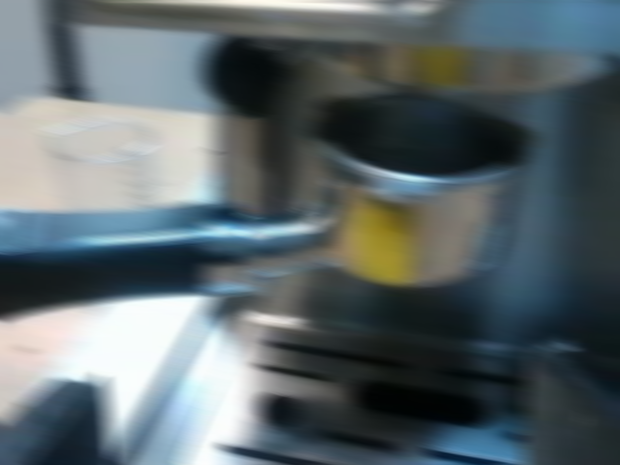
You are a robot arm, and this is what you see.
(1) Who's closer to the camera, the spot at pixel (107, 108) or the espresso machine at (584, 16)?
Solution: Of the spot at pixel (107, 108) and the espresso machine at (584, 16), the one in front from the camera's view is the espresso machine at (584, 16).
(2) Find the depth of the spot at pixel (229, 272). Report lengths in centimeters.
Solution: Along the camera's viewing axis, the spot at pixel (229, 272) is 20.2 cm out.
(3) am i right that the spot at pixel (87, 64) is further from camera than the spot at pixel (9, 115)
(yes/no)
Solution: Yes
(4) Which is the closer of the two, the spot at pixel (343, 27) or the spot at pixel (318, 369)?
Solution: Of the spot at pixel (343, 27) and the spot at pixel (318, 369), the one in front from the camera's view is the spot at pixel (343, 27).
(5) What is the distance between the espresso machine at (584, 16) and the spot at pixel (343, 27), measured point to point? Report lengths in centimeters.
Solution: The segment joining the espresso machine at (584, 16) and the spot at pixel (343, 27) has a length of 5.1 cm.
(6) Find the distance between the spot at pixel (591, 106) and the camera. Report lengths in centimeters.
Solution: The range from the camera to the spot at pixel (591, 106) is 28.0 cm.
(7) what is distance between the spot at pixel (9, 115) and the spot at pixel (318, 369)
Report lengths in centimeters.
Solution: A straight line from the spot at pixel (9, 115) to the spot at pixel (318, 369) would be 51.8 cm long.
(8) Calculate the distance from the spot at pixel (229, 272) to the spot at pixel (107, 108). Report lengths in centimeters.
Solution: The spot at pixel (229, 272) and the spot at pixel (107, 108) sit about 57.7 cm from each other.
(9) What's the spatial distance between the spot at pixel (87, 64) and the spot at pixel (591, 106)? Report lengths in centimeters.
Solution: The straight-line distance between the spot at pixel (87, 64) and the spot at pixel (591, 106) is 99.4 cm.
